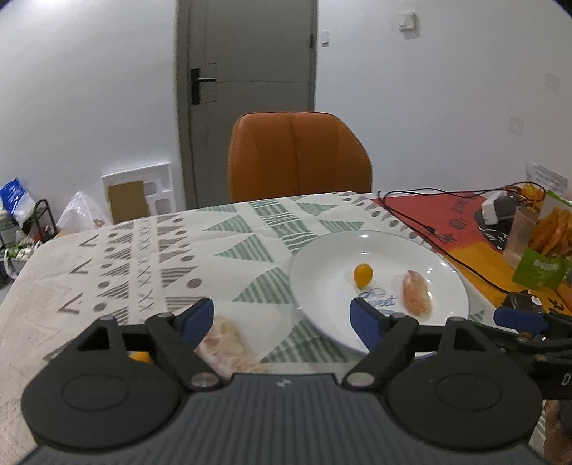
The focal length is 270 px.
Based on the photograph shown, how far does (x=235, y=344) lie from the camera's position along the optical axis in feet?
0.75

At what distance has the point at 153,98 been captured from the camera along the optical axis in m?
1.27

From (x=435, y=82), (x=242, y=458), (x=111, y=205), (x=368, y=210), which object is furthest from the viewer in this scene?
(x=111, y=205)

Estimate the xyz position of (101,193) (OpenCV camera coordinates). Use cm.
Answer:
(-116.8, -29.2, 140.4)

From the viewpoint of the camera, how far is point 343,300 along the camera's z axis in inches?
11.36

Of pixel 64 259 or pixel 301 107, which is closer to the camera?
pixel 64 259

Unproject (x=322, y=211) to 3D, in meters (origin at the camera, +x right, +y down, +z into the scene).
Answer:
(0.071, -0.049, 0.478)

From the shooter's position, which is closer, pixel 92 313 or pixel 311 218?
pixel 92 313

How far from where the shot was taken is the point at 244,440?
0.131 feet

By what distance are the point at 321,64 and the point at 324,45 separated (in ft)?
0.45

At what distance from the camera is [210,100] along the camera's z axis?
140.6cm

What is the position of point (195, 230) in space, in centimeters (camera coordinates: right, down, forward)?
(-14.3, -1.4, 41.9)

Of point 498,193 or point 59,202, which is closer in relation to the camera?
point 498,193

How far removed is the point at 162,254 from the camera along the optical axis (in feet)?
1.17

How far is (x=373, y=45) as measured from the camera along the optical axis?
38.50 inches

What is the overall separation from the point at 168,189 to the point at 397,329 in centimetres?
169.6

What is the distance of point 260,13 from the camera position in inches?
47.51

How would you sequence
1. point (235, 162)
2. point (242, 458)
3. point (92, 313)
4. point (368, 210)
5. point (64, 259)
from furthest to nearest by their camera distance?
point (235, 162), point (368, 210), point (64, 259), point (92, 313), point (242, 458)

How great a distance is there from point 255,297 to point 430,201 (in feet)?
1.70

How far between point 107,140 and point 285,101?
45.55 inches

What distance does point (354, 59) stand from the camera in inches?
45.02

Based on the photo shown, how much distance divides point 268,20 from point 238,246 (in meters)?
1.63

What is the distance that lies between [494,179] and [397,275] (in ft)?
2.17
